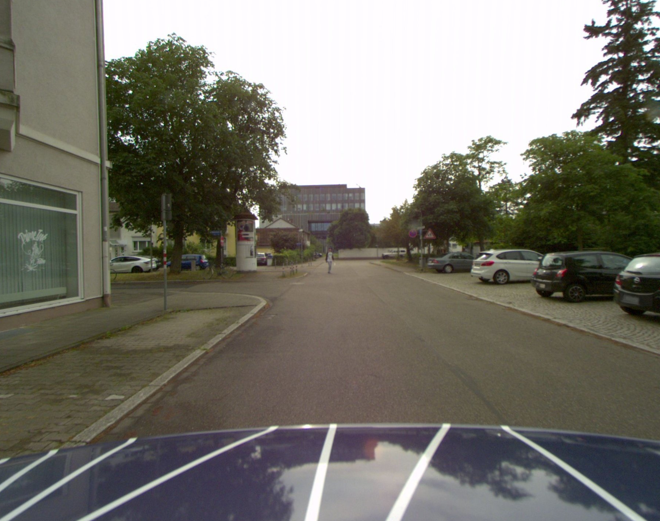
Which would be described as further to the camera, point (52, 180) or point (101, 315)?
point (101, 315)

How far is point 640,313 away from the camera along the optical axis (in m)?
6.99

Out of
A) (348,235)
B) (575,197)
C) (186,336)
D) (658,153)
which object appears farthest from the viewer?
(348,235)

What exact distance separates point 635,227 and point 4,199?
29.8 m

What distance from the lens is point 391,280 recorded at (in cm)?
1874

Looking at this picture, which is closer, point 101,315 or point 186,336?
point 186,336

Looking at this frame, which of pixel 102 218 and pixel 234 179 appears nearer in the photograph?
pixel 102 218

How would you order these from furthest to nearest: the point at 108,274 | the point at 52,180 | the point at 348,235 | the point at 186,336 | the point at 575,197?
the point at 348,235 → the point at 575,197 → the point at 108,274 → the point at 52,180 → the point at 186,336

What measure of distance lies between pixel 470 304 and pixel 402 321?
4.03m

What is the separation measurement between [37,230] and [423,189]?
2325cm

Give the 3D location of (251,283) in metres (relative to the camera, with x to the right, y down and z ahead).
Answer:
(-4.27, 1.25, 18.35)

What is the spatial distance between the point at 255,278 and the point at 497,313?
14873 millimetres

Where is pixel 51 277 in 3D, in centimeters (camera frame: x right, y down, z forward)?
(-650, 39, 791)

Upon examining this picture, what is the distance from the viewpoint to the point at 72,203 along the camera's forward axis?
26.7ft

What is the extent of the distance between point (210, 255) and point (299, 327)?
1277 inches

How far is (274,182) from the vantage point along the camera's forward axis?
28.7 meters

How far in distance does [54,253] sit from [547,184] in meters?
20.8

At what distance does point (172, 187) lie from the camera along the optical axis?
1999 cm

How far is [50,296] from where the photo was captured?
7.68 meters

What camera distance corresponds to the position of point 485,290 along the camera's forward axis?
14.1 metres

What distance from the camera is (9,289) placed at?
6.90 meters

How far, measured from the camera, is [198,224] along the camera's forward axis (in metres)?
19.5

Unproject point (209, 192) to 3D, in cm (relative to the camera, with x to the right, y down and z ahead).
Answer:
(-781, -440, 2179)
